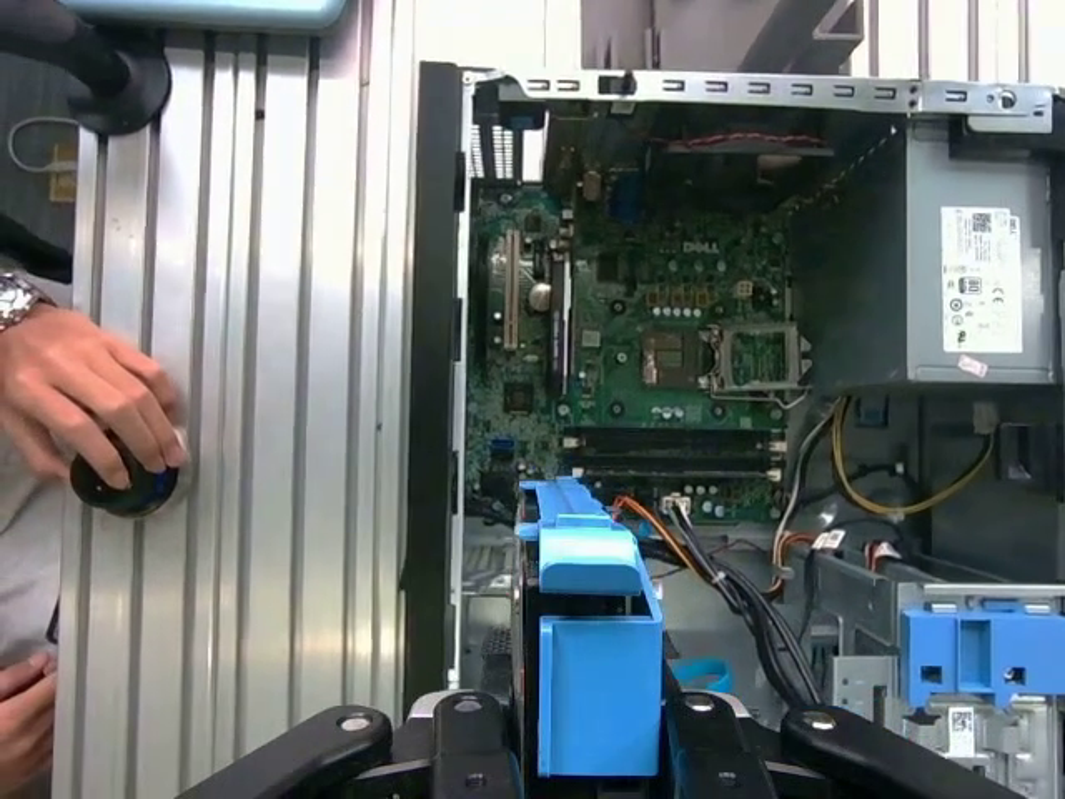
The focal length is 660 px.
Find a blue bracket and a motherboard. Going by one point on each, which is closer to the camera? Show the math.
Blue bracket: at (601, 661), depth ≈ 10.9 cm
Motherboard: at (638, 353), depth ≈ 48.5 cm
Comparison: 10.9 < 48.5
Closer: blue bracket
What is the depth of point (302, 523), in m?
0.496
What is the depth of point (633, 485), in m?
0.470
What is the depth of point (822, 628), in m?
0.486
